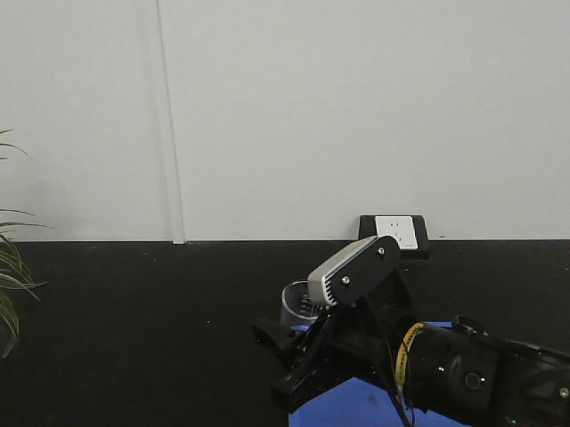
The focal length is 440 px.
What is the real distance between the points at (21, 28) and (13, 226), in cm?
45.8
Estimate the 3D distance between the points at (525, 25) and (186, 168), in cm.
75.6
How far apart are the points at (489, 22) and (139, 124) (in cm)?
75.1
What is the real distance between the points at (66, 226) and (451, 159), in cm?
92.0
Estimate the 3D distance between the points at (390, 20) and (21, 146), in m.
0.827
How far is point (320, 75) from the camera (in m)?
0.904
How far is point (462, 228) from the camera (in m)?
1.068
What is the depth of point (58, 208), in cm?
103.7
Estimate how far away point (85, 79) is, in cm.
91.2
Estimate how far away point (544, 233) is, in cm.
106.9
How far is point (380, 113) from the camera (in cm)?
94.1
